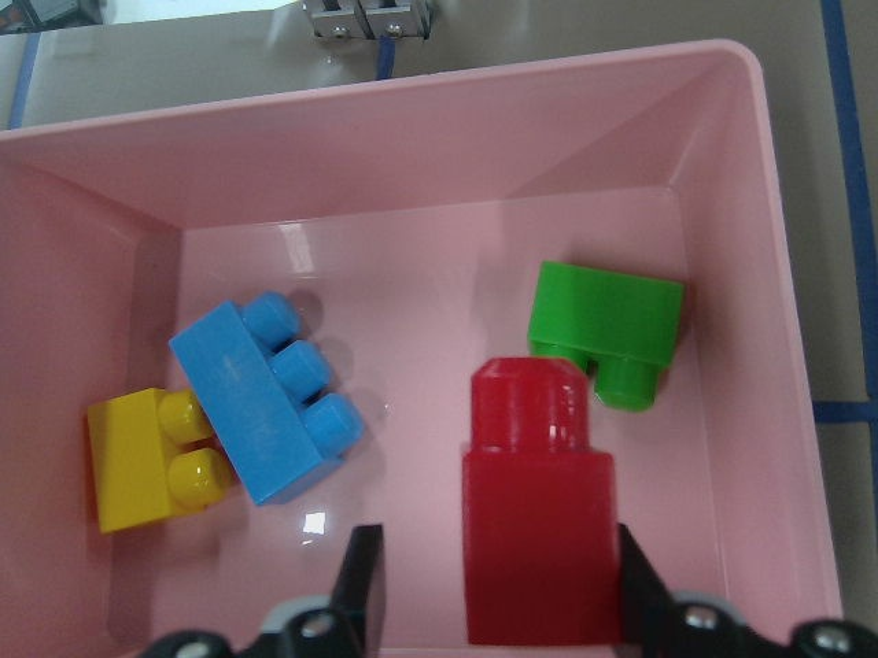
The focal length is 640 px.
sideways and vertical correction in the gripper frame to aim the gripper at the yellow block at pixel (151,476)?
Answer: 6.0 inches left and 1.2 inches down
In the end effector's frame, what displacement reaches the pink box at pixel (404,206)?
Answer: 1.3 inches left, 4.0 inches up and 7.7 inches forward
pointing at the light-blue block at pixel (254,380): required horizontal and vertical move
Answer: 4.0 inches left and 0.7 inches up
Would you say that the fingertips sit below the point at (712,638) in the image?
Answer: no
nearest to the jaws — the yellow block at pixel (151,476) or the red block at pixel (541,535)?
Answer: the red block
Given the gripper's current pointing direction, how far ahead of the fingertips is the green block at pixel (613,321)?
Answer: 5.0 inches
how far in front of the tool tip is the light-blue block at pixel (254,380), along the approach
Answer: 5.8 inches
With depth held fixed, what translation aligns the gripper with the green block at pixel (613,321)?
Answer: 2.5 inches right and 1.9 inches up
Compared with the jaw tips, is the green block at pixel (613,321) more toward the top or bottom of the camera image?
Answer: top
